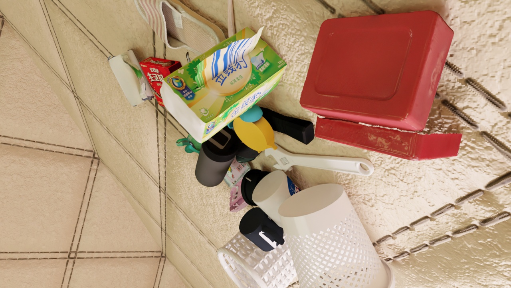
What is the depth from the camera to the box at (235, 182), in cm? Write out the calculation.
Edges: (236, 159), (232, 212)
Physical size across the view ~ 14.6 cm
Apparent size = sqrt((236 - 232)**2 + (212 - 159)**2) = 53 px
Focal length ~ 370 px
Depth = focal length * physical size / apparent size = 370 * 14.6 / 53 = 101.9 cm
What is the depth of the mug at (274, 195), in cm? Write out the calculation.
Edges: (251, 194), (283, 224)
Physical size across the view ~ 9.6 cm
Apparent size = sqrt((283 - 251)**2 + (224 - 194)**2) = 44 px
Depth = focal length * physical size / apparent size = 370 * 9.6 / 44 = 80.7 cm
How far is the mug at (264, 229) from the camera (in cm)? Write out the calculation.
Edges: (246, 212), (282, 244)
Physical size across the view ~ 10.9 cm
Apparent size = sqrt((282 - 246)**2 + (244 - 212)**2) = 48 px
Depth = focal length * physical size / apparent size = 370 * 10.9 / 48 = 84.0 cm
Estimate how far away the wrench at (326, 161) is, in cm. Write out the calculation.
Edges: (265, 155), (372, 173)
Physical size across the view ~ 21.6 cm
Apparent size = sqrt((372 - 265)**2 + (173 - 155)**2) = 109 px
Depth = focal length * physical size / apparent size = 370 * 21.6 / 109 = 73.3 cm
